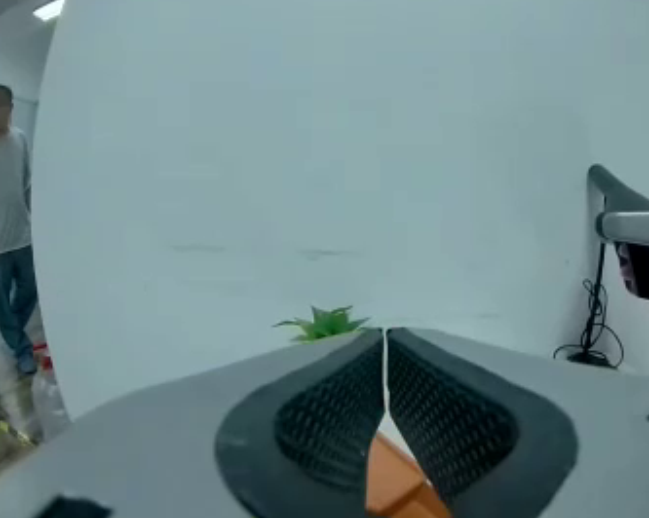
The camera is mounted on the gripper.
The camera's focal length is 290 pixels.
In this image, the depth of point [182, 363] is roughly 31 in.
Relative to the camera, point [460, 164] sits at a depth of 22 in.
Along the camera's viewing axis, point [293, 337] is 28 in out.
Between point [308, 308] and point [431, 184], the one lying at greater depth is point [308, 308].
The camera sees point [439, 16] at a depth of 19 in.
The straight-line distance between point [460, 164] and point [439, 16] is 14 in.
Along the camera's viewing axis, point [587, 141] is 19 in out.
